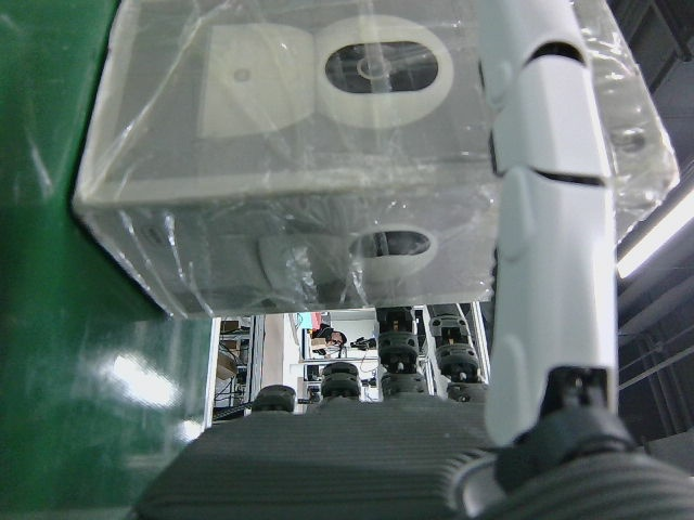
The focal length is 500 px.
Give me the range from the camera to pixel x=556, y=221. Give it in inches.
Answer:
about 3.0 in
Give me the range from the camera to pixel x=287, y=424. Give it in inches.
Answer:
about 3.6 in
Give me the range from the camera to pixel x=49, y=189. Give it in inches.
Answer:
about 4.7 in
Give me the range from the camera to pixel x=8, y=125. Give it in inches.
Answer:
about 4.4 in
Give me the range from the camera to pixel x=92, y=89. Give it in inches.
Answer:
about 5.3 in
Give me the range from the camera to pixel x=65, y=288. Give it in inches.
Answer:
about 5.0 in
